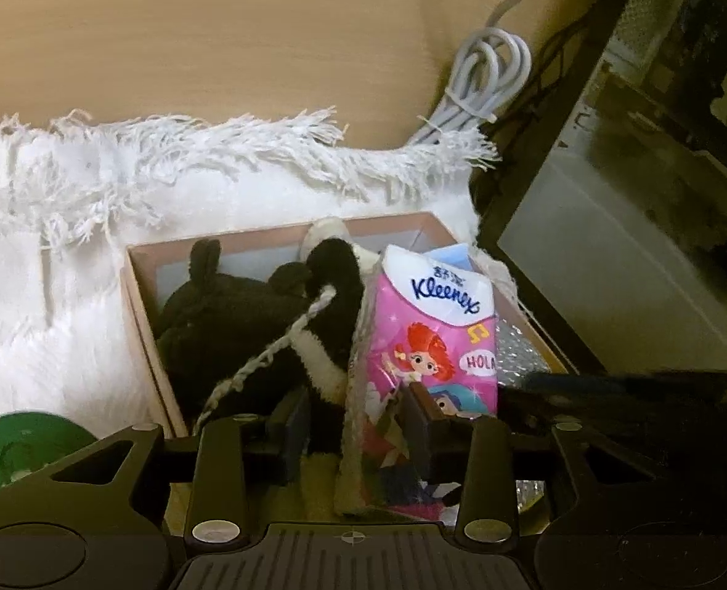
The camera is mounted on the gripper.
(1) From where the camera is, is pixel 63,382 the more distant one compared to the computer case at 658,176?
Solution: No
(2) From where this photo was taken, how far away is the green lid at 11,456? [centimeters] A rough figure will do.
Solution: Around 10 centimeters
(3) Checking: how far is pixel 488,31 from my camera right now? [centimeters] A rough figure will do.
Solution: Around 27 centimeters
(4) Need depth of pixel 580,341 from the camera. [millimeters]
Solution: Around 317 millimeters
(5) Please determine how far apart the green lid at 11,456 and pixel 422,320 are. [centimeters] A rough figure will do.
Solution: Around 15 centimeters
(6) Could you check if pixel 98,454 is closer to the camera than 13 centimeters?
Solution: Yes
